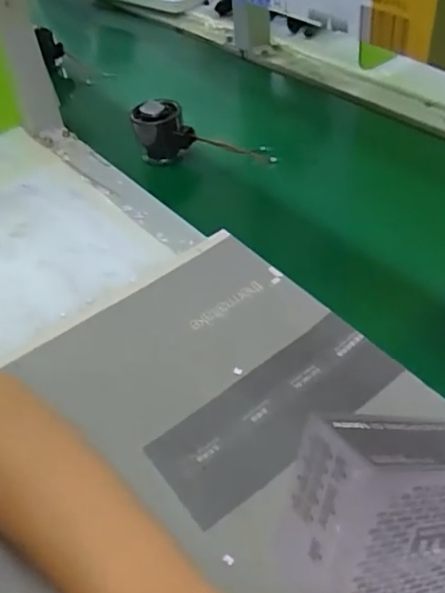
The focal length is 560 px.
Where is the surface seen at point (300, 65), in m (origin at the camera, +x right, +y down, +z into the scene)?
(0.115, -0.340, 0.819)

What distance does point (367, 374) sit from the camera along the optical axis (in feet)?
1.226

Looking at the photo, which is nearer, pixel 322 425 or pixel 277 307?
pixel 322 425

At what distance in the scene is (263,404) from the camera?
36.9 cm

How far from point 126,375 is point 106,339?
3.7 cm

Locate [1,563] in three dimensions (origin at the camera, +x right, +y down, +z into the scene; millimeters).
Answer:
(-125, 151, 314)

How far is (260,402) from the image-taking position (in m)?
0.371

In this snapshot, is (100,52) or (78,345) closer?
(78,345)

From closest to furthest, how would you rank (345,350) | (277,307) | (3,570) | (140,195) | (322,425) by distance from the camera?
(3,570)
(322,425)
(345,350)
(277,307)
(140,195)

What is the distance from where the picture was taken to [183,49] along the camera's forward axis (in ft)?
3.335

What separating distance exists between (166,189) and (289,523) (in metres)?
0.459

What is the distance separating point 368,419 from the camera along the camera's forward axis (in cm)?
35.1

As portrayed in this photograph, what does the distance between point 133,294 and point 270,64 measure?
0.539 meters

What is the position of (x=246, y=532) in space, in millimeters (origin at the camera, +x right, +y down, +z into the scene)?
(14, 134, 312)

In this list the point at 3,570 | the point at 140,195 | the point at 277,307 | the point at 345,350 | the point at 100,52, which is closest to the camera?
the point at 3,570

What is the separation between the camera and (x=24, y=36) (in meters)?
0.694

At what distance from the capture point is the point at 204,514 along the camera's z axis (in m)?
0.323

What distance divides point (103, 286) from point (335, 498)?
10.22 inches

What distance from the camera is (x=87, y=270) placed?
1.607ft

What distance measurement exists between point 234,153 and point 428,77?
0.265 meters

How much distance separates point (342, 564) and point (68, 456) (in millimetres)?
155

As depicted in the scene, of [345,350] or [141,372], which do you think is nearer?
[345,350]

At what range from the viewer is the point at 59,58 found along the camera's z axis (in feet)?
2.962
